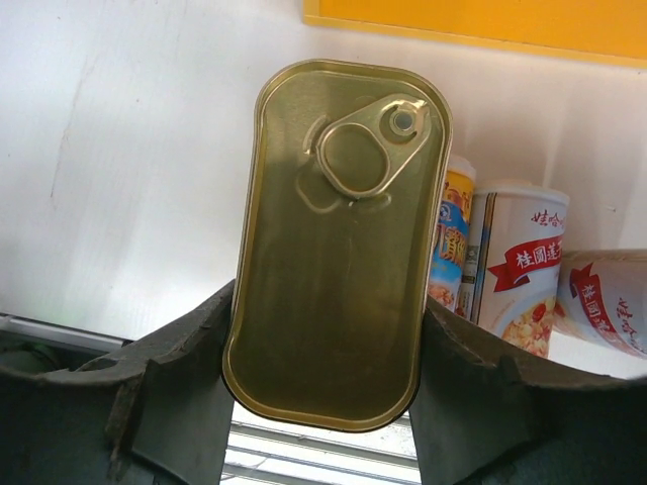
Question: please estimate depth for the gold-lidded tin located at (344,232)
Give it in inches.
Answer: 4.3

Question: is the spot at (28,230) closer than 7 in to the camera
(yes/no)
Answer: no

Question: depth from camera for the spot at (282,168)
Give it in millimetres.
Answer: 111

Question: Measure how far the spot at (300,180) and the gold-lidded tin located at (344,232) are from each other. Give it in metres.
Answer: 0.019

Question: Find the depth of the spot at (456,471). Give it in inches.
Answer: 3.2

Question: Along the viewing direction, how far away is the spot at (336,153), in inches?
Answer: 4.3

